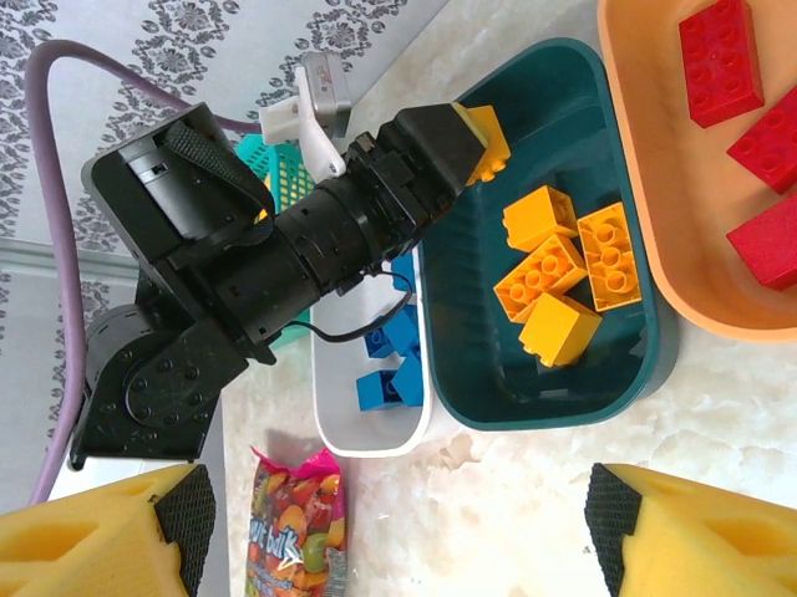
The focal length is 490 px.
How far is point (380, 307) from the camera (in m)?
0.517
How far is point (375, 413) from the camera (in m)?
0.490
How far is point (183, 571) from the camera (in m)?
0.082
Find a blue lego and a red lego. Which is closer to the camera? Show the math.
Blue lego: pixel (377, 392), depth ≈ 45.7 cm
Red lego: pixel (717, 36), depth ≈ 27.3 cm
Depths: 27.3 < 45.7
Closer to the camera: red lego
